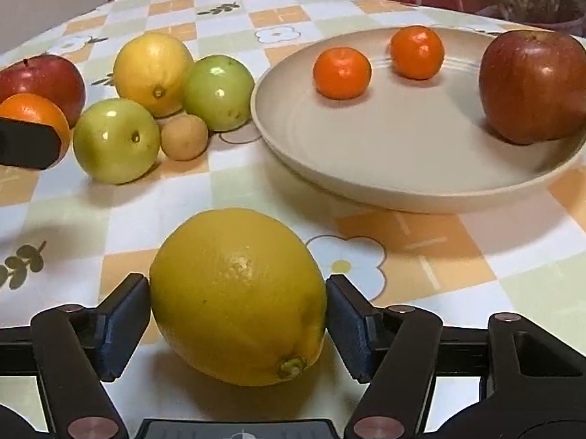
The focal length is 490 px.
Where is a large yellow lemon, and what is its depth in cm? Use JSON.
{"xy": [238, 296], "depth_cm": 11.9}
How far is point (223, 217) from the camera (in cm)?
13.6
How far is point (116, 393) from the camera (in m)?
0.162
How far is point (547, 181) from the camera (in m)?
0.175
